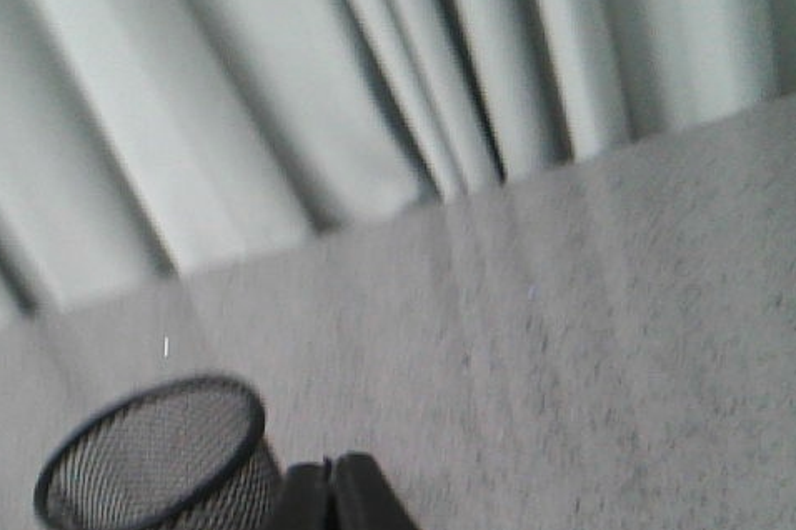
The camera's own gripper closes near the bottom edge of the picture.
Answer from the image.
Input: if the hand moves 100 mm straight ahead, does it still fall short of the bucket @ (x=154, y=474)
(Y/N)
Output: Y
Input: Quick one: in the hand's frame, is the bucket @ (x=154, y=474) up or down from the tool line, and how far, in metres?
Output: For the arm to point straight at the bucket @ (x=154, y=474), its up/down shift in the gripper frame is 0.119 m down.
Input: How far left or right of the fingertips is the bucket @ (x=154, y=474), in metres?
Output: The left-right offset of the bucket @ (x=154, y=474) with respect to the end effector is 0.074 m to the left.
